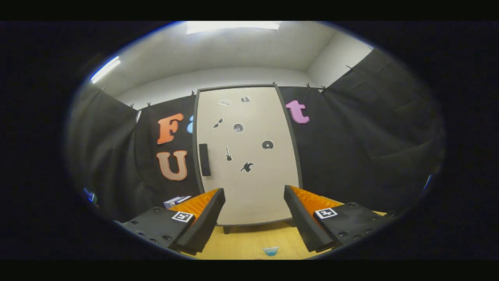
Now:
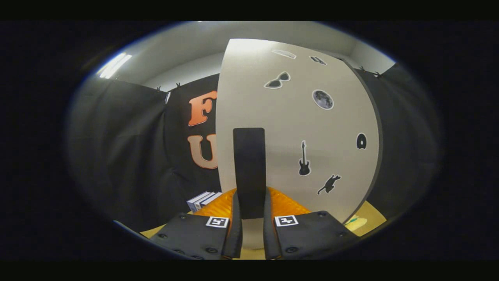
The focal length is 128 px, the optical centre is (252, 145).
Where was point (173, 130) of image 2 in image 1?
[143, 147]
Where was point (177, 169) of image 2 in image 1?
[148, 183]
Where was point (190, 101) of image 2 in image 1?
[159, 121]
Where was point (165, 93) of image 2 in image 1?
[136, 111]
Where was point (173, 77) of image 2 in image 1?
[143, 94]
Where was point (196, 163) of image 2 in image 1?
[165, 176]
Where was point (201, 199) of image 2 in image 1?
[174, 200]
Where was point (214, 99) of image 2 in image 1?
[180, 121]
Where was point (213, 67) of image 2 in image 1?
[178, 90]
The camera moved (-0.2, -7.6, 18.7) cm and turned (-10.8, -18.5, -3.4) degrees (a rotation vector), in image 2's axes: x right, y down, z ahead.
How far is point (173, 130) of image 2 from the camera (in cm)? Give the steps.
In image 1: (143, 147)
Lens distortion: too large to triangulate
Depth by eye ≈ 94.2 cm
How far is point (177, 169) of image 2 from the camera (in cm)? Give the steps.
In image 1: (148, 183)
Lens distortion: too large to triangulate
Depth by eye ≈ 92.9 cm
